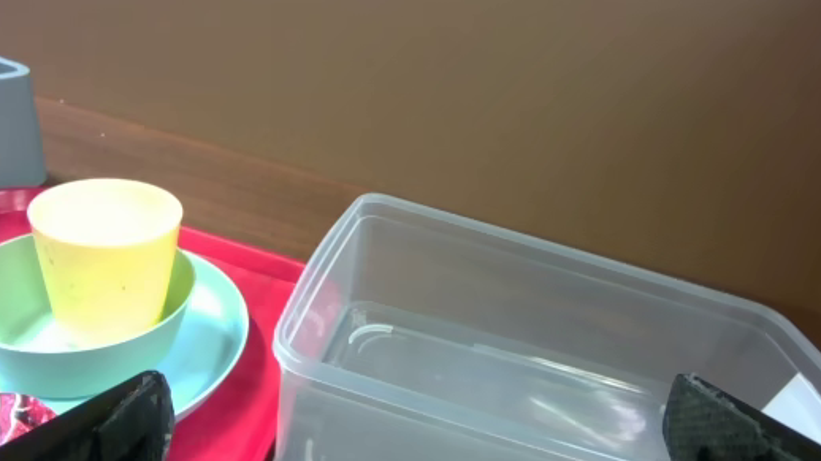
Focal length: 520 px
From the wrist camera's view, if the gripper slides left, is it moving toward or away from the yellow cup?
toward
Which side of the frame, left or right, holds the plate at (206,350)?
left
